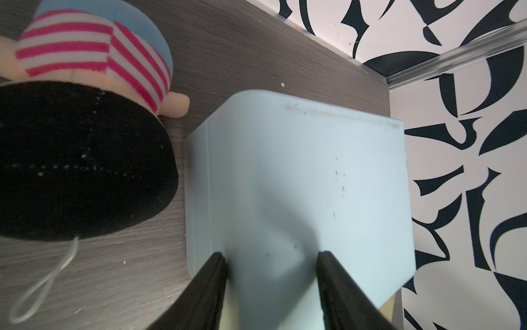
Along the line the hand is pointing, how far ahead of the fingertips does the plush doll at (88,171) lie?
2.4 centimetres

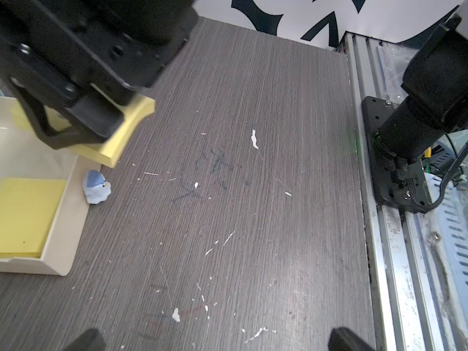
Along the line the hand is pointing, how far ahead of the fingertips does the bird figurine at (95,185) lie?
16.0 centimetres

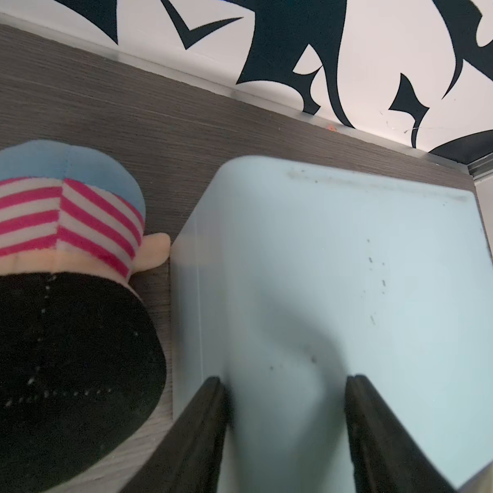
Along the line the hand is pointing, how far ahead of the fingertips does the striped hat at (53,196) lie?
7.6 centimetres

